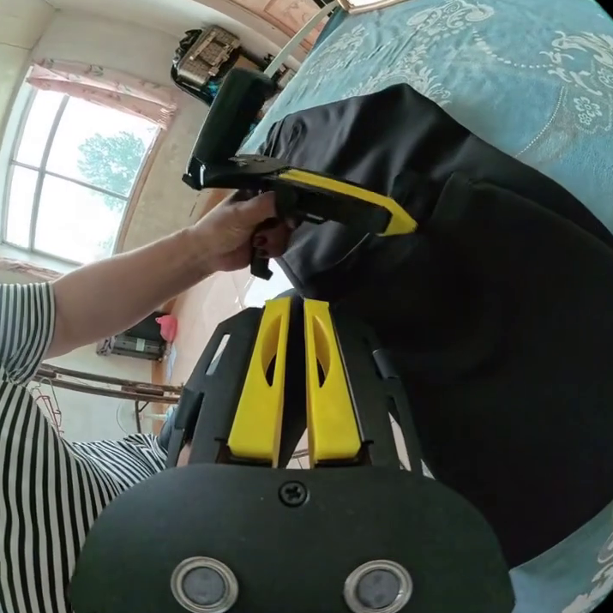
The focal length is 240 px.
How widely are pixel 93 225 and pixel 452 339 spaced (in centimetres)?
453.3

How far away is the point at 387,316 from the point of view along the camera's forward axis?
0.905 feet

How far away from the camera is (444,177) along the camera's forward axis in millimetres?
261

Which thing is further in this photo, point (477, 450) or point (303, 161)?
point (303, 161)

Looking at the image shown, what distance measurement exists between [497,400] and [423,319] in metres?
0.114

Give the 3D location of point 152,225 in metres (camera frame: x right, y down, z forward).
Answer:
(-2.419, -1.298, 3.232)

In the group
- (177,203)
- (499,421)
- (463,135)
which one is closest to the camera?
(499,421)

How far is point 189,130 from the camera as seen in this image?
8.410 ft

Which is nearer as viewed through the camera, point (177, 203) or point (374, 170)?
point (374, 170)

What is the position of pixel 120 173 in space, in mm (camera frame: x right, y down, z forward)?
(-2646, -1931, 2543)

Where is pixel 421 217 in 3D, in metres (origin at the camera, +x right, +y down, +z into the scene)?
(0.144, -0.111, 0.273)

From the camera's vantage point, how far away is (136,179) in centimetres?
267.3

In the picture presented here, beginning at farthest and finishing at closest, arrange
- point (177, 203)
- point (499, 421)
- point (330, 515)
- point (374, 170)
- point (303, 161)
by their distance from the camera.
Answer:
point (177, 203), point (303, 161), point (374, 170), point (499, 421), point (330, 515)

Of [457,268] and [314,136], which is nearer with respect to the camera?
[457,268]

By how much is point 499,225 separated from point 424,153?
0.161 meters

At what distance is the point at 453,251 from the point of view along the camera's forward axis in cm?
23.3

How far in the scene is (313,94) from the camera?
25.48 inches

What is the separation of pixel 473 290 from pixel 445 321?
0.044 m

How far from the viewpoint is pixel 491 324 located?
19.6cm

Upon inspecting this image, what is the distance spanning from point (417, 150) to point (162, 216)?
3.958m

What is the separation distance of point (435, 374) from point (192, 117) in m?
3.804

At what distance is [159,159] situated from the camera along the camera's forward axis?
265.4 centimetres

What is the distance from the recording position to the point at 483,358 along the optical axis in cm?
19.4
